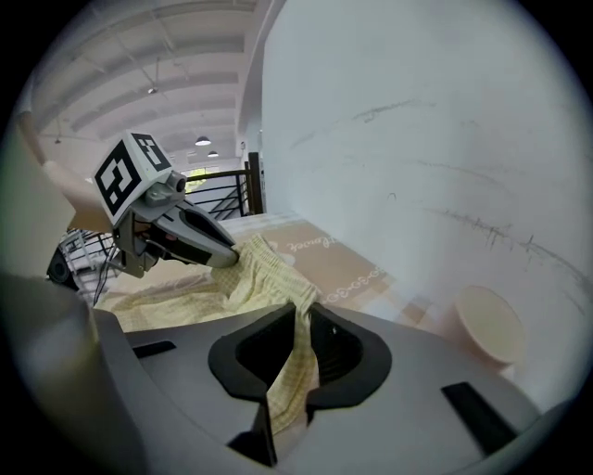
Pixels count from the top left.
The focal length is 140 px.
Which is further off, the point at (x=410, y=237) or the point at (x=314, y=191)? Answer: The point at (x=314, y=191)
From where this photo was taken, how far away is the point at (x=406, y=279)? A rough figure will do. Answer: 8 in
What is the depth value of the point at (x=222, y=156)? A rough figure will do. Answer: 184 in
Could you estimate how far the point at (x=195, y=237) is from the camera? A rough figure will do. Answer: 5 in
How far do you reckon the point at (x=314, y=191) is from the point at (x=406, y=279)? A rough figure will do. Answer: 13 in
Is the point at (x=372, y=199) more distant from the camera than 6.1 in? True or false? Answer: True
